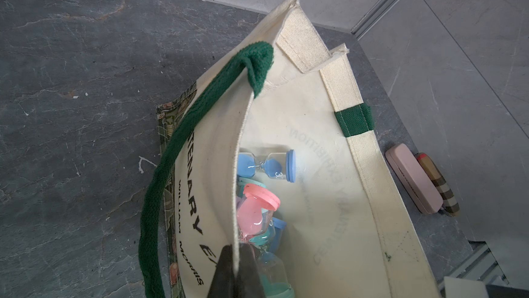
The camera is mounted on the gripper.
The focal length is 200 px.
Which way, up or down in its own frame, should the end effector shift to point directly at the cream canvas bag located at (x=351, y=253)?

down

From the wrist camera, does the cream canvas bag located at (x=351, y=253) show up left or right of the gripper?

right

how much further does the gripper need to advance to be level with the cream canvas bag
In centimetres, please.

9.2

